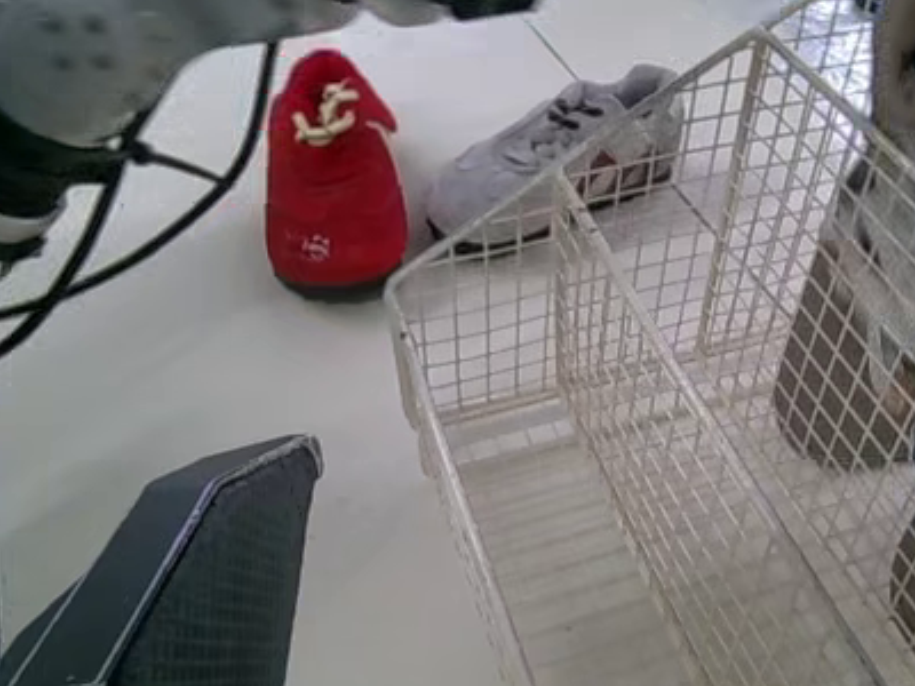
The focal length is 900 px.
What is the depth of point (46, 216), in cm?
30.7
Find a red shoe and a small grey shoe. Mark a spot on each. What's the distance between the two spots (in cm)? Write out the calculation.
Red shoe: at (335, 193), depth ≈ 45.5 cm
Small grey shoe: at (634, 158), depth ≈ 49.4 cm
Offset in the image plane ≈ 15.9 cm
Depth offset = 49.4 - 45.5 = 3.9 cm
Distance = √(offset in the image plane² + depth offset²) = √(15.9² + 3.9²) = 16.4 cm
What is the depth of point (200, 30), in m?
0.26
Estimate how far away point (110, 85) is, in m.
0.27
